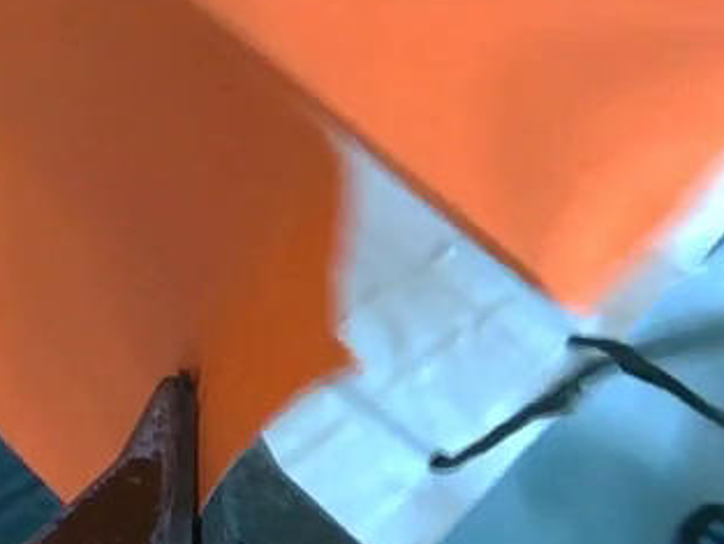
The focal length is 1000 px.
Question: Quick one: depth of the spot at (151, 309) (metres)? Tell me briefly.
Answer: Its depth is about 0.137 m.

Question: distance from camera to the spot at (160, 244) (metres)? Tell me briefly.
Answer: Close to 0.130 m.

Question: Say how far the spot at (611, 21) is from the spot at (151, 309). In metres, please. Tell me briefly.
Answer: I'd say 0.069 m.

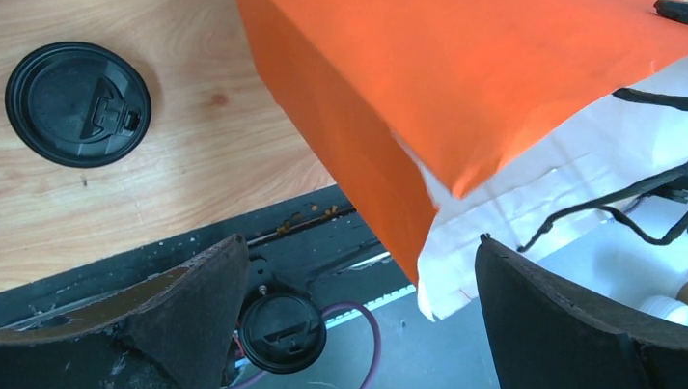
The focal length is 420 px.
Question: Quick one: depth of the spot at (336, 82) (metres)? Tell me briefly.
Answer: Its depth is about 0.187 m.

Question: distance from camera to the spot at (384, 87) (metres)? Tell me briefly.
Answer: Close to 0.165 m.

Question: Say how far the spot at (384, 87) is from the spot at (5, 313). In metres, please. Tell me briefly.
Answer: I'd say 0.419 m.

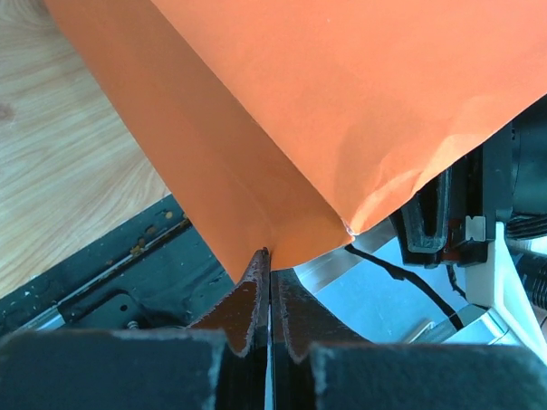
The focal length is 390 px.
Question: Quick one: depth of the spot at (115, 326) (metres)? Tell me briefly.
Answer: Its depth is about 0.347 m.

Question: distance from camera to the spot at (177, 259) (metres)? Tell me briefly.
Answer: Close to 0.367 m.

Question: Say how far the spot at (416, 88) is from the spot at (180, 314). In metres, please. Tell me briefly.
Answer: I'd say 0.332 m.

